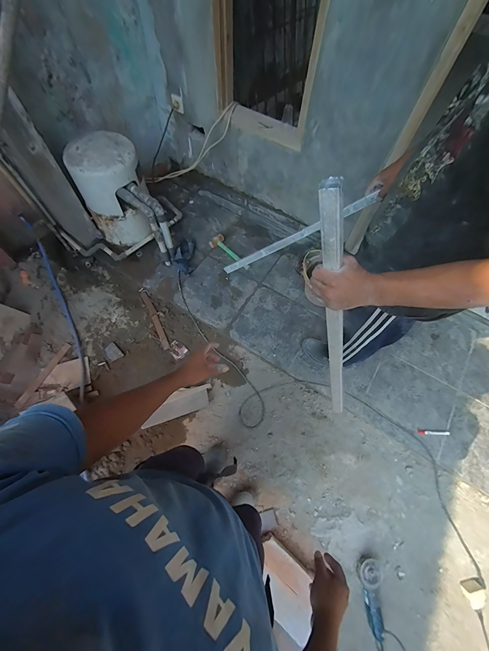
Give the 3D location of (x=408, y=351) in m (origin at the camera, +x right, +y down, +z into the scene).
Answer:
(0.918, 0.145, 1.543)

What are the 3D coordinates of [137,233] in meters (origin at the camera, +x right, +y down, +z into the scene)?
(-0.640, -0.553, 1.650)

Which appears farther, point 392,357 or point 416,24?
point 392,357

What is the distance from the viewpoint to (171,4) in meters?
1.253

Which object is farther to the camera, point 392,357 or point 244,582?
point 392,357

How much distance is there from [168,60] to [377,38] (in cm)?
105.0

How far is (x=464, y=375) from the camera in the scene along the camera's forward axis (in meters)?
1.499

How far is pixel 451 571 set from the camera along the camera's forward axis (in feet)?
3.932

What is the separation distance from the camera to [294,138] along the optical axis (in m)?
1.428

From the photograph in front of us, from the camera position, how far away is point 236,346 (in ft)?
5.099

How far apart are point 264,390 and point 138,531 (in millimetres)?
1266

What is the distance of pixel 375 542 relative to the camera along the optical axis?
4.010 feet

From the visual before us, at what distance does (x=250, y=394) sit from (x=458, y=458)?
1.019 metres

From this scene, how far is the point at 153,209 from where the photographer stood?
1.385 metres

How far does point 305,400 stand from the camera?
4.735 feet

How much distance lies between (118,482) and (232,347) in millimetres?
1275

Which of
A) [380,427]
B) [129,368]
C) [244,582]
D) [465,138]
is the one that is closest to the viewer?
[244,582]

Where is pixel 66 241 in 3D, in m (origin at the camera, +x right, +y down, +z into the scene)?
(-1.137, -0.535, 1.765)

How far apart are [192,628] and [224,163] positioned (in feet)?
6.532

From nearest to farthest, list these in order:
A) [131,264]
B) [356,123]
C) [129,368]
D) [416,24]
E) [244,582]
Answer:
[244,582], [416,24], [356,123], [129,368], [131,264]

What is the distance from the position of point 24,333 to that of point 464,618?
8.088 feet

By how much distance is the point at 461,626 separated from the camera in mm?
1140
